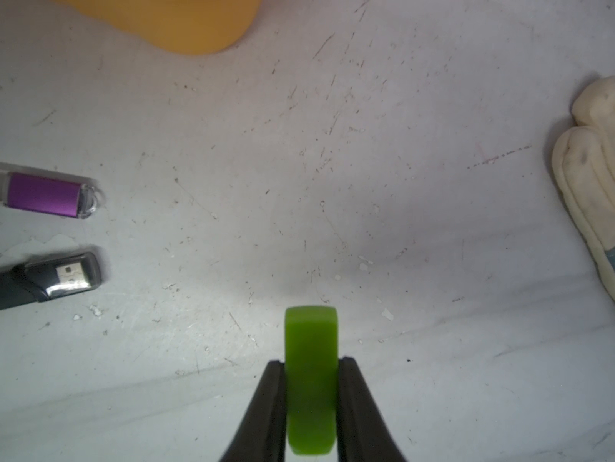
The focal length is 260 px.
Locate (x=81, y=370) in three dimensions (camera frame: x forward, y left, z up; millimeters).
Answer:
(149, 129, -74)

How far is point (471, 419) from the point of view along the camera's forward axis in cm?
19.7

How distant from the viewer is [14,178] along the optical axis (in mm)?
130

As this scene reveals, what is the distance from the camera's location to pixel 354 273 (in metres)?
0.171

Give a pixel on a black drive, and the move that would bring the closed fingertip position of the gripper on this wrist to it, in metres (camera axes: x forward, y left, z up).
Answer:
(32, 284), offset (0.039, 0.143, 0.024)

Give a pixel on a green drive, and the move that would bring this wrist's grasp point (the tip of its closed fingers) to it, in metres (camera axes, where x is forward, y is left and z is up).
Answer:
[310,380], offset (-0.012, 0.000, 0.004)

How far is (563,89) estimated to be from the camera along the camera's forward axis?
18.6 cm

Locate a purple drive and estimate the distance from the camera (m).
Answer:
(39, 195), 0.132 m

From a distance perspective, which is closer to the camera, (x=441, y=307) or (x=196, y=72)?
(x=196, y=72)

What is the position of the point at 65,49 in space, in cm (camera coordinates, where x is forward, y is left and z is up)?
(13.5, 12.7, 8.9)

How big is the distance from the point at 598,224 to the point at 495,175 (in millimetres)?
84

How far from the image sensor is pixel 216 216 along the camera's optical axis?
0.154 m

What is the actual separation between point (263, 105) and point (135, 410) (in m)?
0.185

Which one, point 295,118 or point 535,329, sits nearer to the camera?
point 295,118

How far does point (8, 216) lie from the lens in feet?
0.451

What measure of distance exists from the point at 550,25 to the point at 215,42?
0.755 feet

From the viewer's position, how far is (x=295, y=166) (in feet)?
0.522

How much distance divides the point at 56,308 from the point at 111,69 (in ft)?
0.411

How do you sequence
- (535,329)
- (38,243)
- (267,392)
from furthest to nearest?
(535,329), (38,243), (267,392)

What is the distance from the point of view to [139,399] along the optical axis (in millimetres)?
155
